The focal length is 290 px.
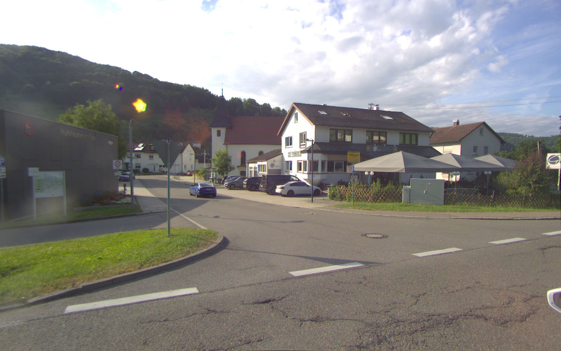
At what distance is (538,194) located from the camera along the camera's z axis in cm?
1891

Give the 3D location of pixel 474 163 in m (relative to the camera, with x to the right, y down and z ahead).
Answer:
(15.31, -1.04, 22.98)

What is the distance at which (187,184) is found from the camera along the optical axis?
43009 millimetres

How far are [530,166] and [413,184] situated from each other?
7.17 meters

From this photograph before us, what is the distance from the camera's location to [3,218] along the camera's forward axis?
50.3ft

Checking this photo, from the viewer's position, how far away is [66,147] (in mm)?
20839

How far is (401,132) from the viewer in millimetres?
36606

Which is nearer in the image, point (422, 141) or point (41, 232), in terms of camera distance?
point (41, 232)

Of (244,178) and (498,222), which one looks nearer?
(498,222)

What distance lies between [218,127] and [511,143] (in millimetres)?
52875

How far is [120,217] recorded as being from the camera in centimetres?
1399

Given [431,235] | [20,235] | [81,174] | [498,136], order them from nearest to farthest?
1. [431,235]
2. [20,235]
3. [81,174]
4. [498,136]

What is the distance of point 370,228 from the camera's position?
30.4 ft

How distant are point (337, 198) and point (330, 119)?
12451 millimetres

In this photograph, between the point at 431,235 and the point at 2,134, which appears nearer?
the point at 431,235

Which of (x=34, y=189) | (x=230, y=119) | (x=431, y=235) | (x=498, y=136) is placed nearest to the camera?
(x=431, y=235)

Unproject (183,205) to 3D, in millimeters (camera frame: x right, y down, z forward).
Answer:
(-6312, 1692, 18411)

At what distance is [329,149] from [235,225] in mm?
20994

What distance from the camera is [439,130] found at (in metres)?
46.7

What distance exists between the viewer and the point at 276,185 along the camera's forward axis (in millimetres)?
27488

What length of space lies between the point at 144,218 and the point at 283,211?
6.48 m

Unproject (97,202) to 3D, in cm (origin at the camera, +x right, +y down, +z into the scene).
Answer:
(-1191, 152, 1846)

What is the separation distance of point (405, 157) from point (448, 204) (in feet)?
20.8
